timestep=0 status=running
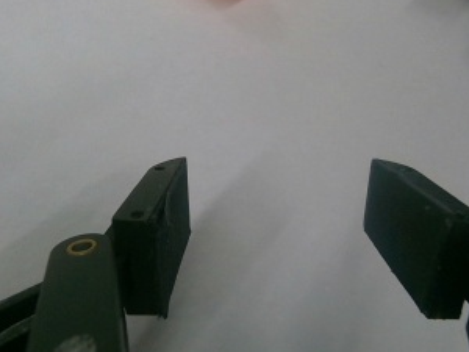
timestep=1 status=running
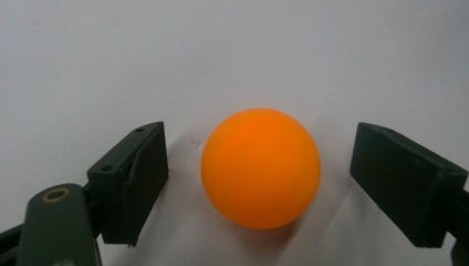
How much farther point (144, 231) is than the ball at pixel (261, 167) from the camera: 2 centimeters.
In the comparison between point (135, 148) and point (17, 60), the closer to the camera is point (135, 148).
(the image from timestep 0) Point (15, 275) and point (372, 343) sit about 13 centimeters from each other.
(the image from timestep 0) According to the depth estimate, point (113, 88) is 15 centimeters from the camera.
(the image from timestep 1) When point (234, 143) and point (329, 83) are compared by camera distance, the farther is point (329, 83).
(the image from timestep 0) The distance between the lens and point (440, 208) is 7 centimeters.
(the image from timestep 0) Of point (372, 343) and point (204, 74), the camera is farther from point (204, 74).
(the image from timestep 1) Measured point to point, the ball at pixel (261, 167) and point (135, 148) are 4 centimeters apart.
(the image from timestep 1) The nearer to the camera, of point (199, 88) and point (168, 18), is point (199, 88).
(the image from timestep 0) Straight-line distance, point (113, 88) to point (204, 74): 4 centimeters.
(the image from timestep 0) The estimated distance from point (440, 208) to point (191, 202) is 9 centimeters.
